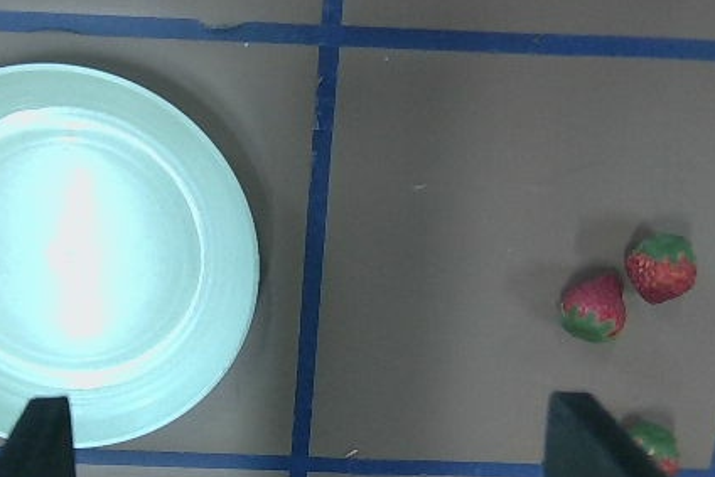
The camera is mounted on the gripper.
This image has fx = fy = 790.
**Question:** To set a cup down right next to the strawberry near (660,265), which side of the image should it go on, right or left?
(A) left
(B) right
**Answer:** B

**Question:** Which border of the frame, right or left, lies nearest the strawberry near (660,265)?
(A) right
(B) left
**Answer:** A

